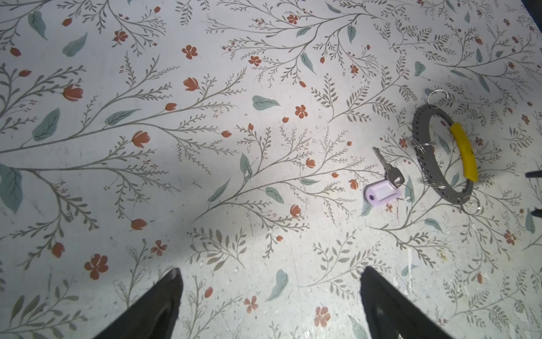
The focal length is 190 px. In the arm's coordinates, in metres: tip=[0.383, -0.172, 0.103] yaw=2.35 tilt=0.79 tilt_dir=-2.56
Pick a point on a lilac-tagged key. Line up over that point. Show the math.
Lilac-tagged key: at (381, 192)
Where the gripper would land: (251, 258)
Gap right in the picture ≈ 0.150 m
Gap up in the picture ≈ 0.062 m
Picture right, in the arm's axes = (cos(yaw), sin(yaw)) = (cos(2.35), sin(2.35)) = (-0.703, 0.711)
Picture up, in the arm's axes = (-sin(yaw), cos(yaw)) = (-0.711, -0.703)
Move = gap right * picture right + gap up * picture up = 0.150 * (-0.703, 0.711) + 0.062 * (-0.711, -0.703) = (-0.150, 0.063) m
Target = tip + move = (0.383, -0.172) + (-0.150, 0.063) = (0.233, -0.109) m
Length of the move = sqrt((-0.150)^2 + 0.063^2) = 0.163 m
Lined up to begin with (within 0.02 m)? 0.163 >= 0.02, so no
